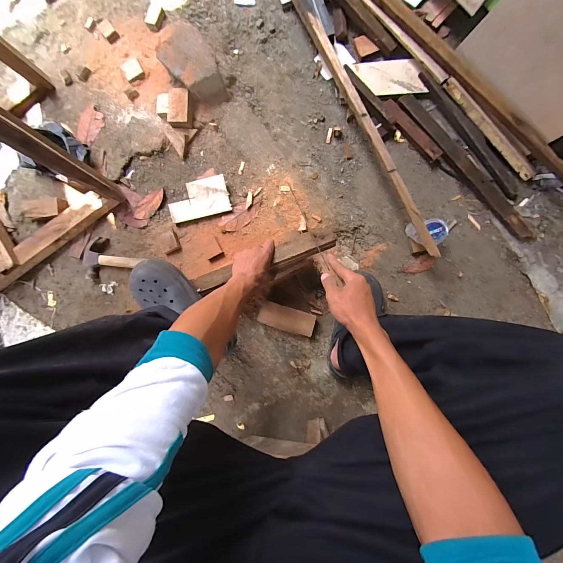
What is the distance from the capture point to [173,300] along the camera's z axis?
567 mm

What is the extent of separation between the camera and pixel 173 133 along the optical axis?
0.81m

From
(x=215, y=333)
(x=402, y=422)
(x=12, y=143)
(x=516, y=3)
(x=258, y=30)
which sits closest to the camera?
(x=402, y=422)

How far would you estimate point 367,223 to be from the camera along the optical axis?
755 millimetres

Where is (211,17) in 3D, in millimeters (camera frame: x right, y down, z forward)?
(-218, -818, 848)

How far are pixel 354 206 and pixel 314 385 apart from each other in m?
0.50

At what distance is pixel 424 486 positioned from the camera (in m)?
0.26

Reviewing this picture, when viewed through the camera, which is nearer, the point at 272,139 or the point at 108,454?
the point at 108,454

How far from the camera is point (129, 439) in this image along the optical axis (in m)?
0.21

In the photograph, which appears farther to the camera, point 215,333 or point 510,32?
point 510,32

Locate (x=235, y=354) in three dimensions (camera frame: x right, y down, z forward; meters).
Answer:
(-0.130, 0.206, 0.770)

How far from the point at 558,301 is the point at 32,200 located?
1503 millimetres

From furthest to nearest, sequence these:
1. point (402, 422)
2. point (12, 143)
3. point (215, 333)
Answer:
point (12, 143) > point (215, 333) > point (402, 422)

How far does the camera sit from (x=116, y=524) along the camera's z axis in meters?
0.16

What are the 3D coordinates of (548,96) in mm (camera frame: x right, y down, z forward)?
(615, -427, 630)

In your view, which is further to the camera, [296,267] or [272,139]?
[272,139]

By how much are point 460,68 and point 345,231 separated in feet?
1.54

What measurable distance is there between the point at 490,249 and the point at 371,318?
21.23 inches

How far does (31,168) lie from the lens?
0.85 metres

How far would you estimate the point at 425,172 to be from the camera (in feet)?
2.44

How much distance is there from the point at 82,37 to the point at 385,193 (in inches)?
42.51

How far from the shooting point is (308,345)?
29.48 inches

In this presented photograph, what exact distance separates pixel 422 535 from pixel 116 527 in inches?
9.89
